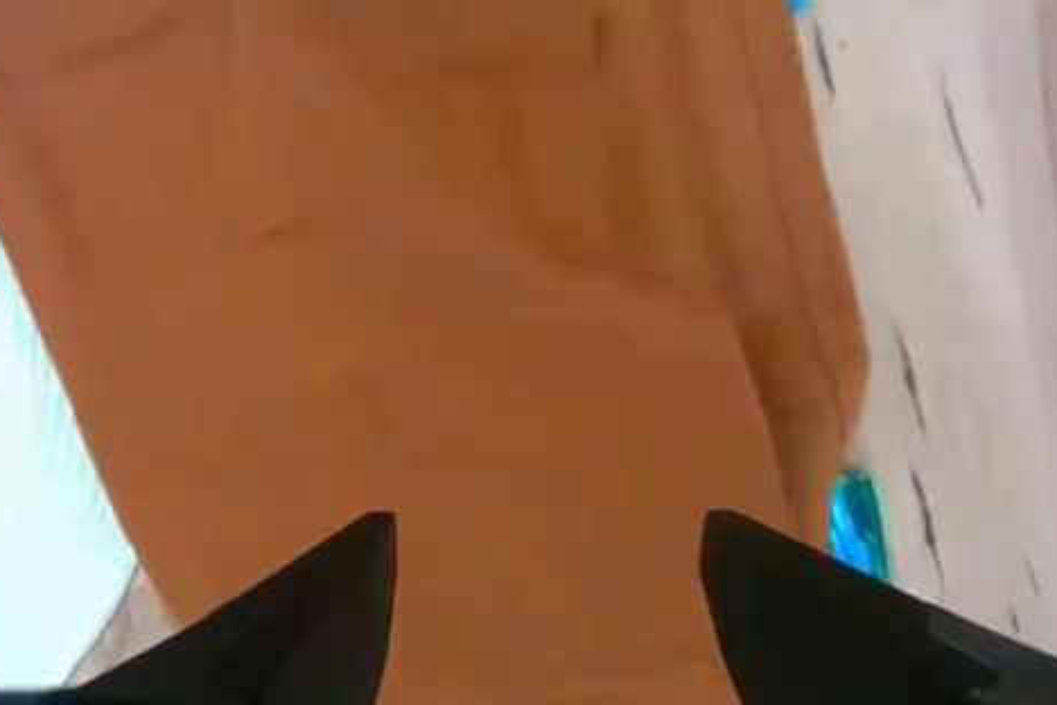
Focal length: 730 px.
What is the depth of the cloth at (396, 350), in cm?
21.7
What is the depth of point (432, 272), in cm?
21.3
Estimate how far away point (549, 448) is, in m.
0.215
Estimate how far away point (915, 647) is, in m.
0.064
